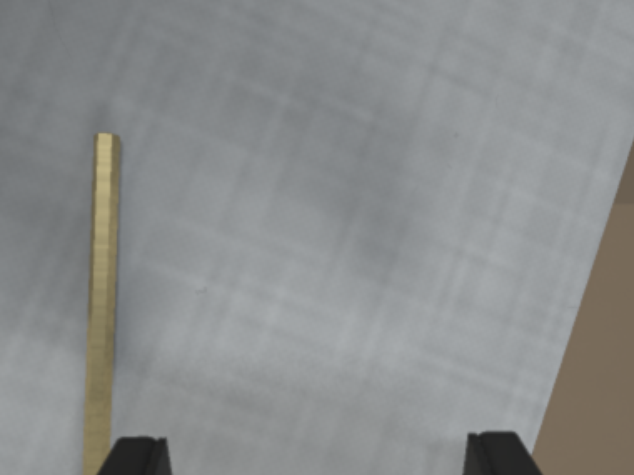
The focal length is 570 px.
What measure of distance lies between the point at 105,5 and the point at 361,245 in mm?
74

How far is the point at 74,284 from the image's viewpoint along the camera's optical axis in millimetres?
116

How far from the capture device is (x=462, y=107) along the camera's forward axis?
134 millimetres

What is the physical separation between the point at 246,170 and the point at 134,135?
2.4 cm

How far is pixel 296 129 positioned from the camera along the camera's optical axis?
126mm

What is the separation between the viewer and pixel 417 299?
12.9 centimetres

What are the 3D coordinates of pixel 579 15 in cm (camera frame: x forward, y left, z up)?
(14.1, -6.5, 5.5)

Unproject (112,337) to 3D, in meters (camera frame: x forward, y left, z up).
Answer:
(0.114, 0.041, -0.020)

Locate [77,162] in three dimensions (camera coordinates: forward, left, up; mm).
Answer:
(117, 49, 15)

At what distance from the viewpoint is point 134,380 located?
117mm

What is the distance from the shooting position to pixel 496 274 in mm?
133

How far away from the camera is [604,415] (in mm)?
137

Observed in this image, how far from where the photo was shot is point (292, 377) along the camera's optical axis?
0.403ft

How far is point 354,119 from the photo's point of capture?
129mm
